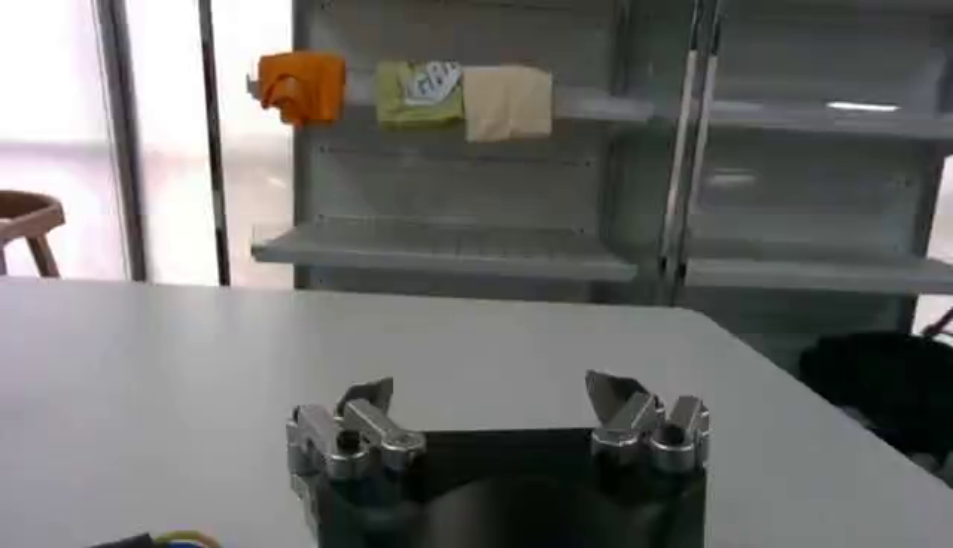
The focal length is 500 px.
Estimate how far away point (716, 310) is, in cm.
153.2
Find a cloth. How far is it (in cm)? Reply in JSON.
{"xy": [303, 76], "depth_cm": 104.3}
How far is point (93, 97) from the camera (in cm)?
166.6
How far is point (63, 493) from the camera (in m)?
0.26
